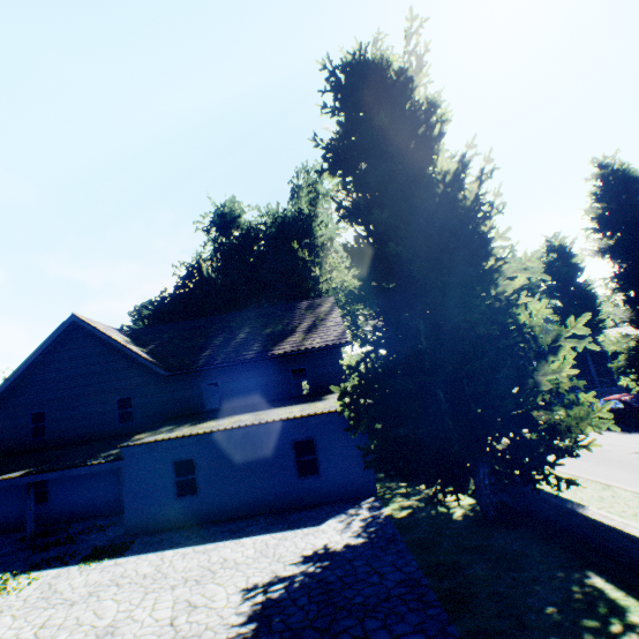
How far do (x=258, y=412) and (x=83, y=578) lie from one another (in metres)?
8.66

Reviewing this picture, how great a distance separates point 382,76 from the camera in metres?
12.0

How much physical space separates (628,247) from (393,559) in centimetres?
2412

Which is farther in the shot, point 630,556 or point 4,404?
point 4,404

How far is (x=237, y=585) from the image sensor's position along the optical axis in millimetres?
8309

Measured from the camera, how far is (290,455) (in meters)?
14.9

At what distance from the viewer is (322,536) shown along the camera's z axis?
10.6m

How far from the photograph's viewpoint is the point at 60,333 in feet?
68.5

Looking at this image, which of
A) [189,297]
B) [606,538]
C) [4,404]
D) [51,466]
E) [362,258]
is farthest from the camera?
[189,297]

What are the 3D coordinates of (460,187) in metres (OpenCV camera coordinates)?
(3.80, -3.56, 10.28)

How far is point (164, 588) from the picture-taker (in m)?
8.69

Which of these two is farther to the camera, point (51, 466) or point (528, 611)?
point (51, 466)

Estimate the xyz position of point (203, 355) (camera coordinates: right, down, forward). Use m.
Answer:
(-6.91, 2.18, 21.54)

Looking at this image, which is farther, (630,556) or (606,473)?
(606,473)

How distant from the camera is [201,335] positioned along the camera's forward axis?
2412 cm

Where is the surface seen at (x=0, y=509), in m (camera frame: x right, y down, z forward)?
(-17.36, 10.33, 19.04)

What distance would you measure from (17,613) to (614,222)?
1231 inches

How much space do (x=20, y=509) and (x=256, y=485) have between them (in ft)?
48.6

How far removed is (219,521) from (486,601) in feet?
34.9

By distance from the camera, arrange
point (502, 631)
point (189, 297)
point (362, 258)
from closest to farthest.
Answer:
point (502, 631), point (362, 258), point (189, 297)

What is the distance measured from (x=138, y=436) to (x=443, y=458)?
515 inches

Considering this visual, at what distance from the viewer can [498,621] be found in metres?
5.77

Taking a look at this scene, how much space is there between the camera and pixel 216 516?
1435 cm
